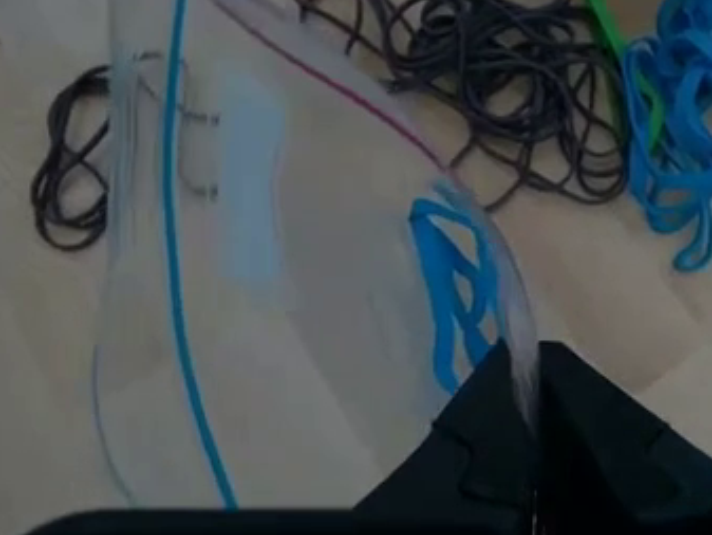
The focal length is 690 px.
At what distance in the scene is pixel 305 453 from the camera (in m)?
0.25

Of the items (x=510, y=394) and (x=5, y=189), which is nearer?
(x=510, y=394)

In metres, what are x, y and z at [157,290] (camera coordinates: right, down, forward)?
(-0.075, 0.009, 0.278)

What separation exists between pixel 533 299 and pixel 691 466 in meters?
0.20

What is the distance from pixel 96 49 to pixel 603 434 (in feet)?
0.98

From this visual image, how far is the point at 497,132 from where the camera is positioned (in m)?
0.27

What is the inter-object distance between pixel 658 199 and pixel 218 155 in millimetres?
185

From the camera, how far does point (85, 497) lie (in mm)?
259

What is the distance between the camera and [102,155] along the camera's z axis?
0.974 feet

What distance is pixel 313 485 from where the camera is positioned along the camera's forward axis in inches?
9.82

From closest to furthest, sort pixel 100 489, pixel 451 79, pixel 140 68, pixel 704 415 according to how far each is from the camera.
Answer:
pixel 704 415 → pixel 100 489 → pixel 451 79 → pixel 140 68

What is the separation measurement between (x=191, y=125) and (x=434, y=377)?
15.0cm

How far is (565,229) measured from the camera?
10.34 inches

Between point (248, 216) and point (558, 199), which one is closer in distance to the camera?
point (558, 199)

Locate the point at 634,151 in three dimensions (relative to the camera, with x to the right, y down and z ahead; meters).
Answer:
(0.109, -0.045, 0.253)

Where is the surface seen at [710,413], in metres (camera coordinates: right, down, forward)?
(0.131, 0.054, 0.237)

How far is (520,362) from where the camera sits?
9.1 cm

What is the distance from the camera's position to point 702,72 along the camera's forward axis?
0.812 feet

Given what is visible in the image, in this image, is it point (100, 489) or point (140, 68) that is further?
point (140, 68)

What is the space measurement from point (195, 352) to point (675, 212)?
191 millimetres

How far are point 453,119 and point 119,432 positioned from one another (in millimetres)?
174

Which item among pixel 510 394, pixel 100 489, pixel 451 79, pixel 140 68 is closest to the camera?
pixel 510 394

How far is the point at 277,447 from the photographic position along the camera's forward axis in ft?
0.83
